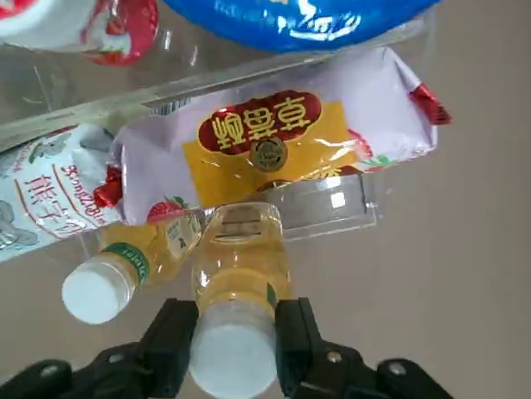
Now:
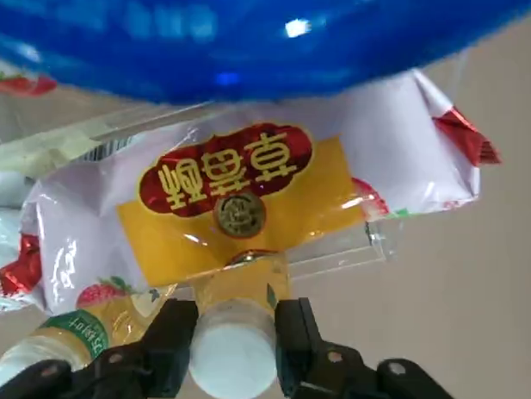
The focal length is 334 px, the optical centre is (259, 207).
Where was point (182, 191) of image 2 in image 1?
[228, 136]
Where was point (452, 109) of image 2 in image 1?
[420, 85]
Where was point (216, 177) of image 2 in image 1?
[253, 126]
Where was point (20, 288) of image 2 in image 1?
[106, 204]
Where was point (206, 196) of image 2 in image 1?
[246, 140]
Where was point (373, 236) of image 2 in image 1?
[367, 205]
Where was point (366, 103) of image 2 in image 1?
[360, 78]
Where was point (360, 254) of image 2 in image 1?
[356, 220]
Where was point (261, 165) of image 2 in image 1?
[285, 119]
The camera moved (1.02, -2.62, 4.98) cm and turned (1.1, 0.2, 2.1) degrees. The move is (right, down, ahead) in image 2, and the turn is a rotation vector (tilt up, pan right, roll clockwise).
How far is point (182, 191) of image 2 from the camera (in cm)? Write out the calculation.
In image 1: (228, 136)
Lens distortion: small
Corrected for the turn = (228, 136) rotated by (-1.1, -0.2, -2.1) degrees = (224, 144)
Parallax in y = 144 - 191 = -47 px
Pixels from centre = 144 - 207 = -63 px
Depth = (focal length · move down - pixels from centre · move ahead) / parallax = (334 · (-2.62) - (-63) · 4.98) / (-47) = (-875.08 - (-313.74)) / (-47) = -561.34 / (-47) = 11.9 cm
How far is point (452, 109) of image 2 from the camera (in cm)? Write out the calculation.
In image 1: (420, 85)
Lens distortion: small
Corrected for the turn = (420, 85) rotated by (-1.1, -0.2, -2.1) degrees = (413, 87)
Parallax in x = 413 - 452 = -39 px
Pixels from centre = 413 - 259 = 154 px
Depth = (focal length · move right - pixels from centre · move ahead) / parallax = (334 · 1.02 - 154 · 4.98) / (-39) = (340.68 - 766.92) / (-39) = -426.24 / (-39) = 10.9 cm
